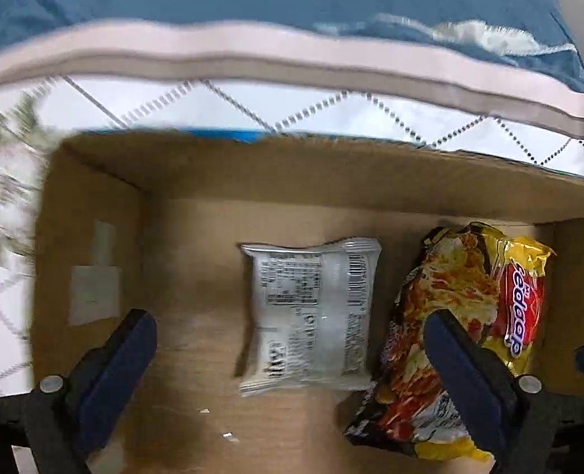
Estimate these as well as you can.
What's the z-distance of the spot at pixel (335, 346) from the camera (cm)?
18.9 centimetres
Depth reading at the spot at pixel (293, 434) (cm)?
19.3 centimetres
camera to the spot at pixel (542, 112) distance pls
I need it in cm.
19.1 centimetres
